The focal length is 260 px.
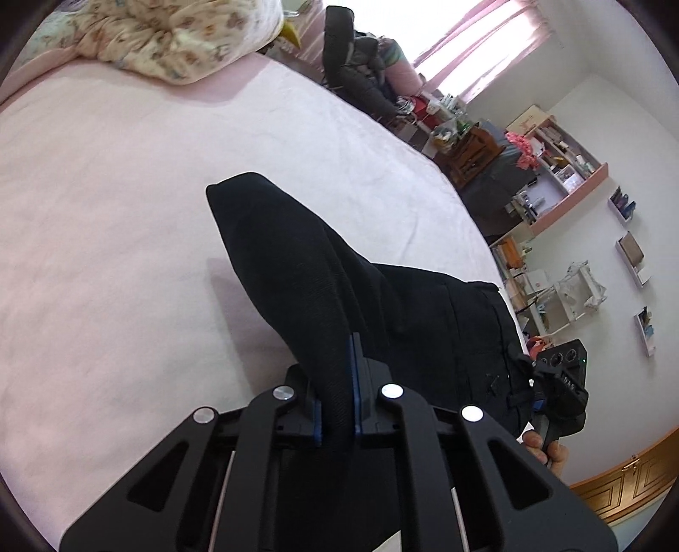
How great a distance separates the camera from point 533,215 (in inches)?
75.32

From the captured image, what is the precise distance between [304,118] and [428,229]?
407 millimetres

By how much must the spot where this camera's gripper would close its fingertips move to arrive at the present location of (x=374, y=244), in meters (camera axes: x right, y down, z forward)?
(0.056, -0.088, 0.276)

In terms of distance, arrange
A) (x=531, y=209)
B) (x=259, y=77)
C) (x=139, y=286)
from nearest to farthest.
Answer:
(x=139, y=286)
(x=259, y=77)
(x=531, y=209)

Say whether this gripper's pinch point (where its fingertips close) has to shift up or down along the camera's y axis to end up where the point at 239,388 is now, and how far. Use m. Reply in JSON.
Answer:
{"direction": "down", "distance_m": 0.045}

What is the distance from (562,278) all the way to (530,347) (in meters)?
0.85

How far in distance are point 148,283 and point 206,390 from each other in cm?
9.0

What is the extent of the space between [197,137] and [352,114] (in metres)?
0.73

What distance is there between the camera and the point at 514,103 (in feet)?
6.17

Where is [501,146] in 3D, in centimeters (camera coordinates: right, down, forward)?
(114.1, -92.3, 139.5)

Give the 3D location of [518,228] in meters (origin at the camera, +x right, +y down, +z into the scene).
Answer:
(1.638, -0.453, 1.946)

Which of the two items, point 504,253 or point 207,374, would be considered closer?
point 207,374

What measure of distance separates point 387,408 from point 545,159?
3078 mm

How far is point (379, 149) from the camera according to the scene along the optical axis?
74.9 centimetres

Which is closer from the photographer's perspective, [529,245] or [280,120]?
[280,120]

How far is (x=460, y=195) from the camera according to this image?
1.73 metres

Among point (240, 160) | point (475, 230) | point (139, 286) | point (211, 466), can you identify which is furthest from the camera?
point (475, 230)

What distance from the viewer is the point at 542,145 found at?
1861 mm

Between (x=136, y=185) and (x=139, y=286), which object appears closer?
(x=139, y=286)

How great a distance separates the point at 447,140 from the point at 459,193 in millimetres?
462

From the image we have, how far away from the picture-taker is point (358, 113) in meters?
0.89

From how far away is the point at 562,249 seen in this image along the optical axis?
5.824 ft

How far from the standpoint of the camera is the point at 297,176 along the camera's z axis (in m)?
0.37

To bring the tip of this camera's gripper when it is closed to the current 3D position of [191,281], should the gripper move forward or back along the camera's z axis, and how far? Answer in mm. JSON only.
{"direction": "forward", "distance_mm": 56}

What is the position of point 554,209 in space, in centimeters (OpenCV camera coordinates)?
(206.8, -66.5, 181.1)

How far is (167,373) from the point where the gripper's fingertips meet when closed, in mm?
118

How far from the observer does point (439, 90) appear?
5.990ft
